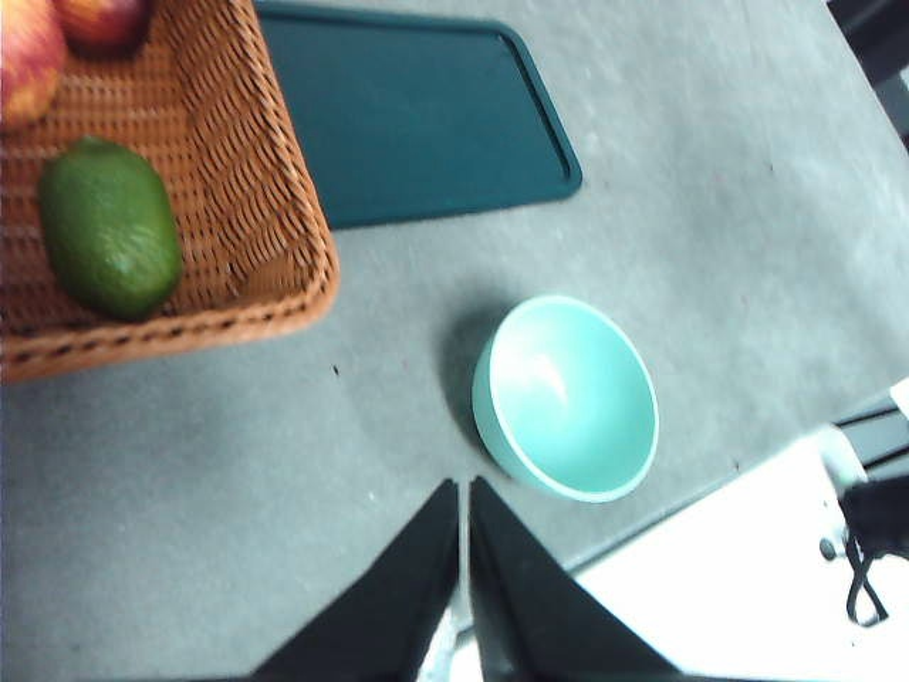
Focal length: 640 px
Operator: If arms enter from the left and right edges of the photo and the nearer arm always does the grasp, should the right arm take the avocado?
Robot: no
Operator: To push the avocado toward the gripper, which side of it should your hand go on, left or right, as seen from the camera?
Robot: left
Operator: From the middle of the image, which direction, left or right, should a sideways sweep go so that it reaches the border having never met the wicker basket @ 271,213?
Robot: right
